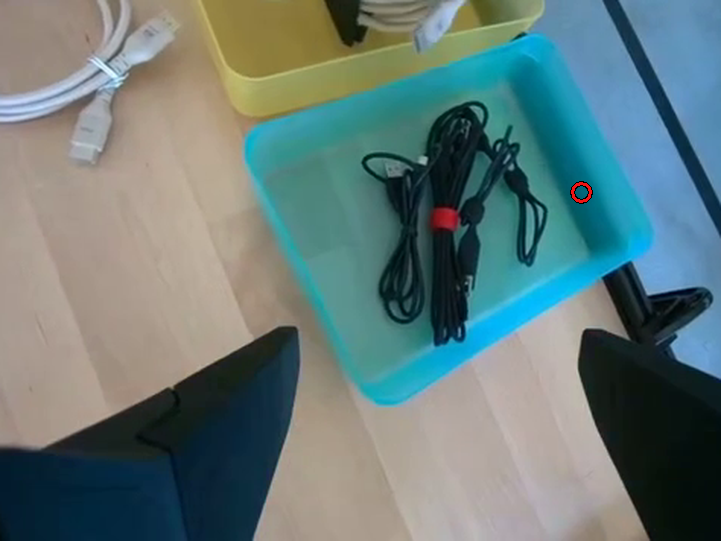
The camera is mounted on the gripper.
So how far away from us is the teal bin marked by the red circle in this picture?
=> ~403 millimetres.
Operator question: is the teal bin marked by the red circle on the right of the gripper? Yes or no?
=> Yes.
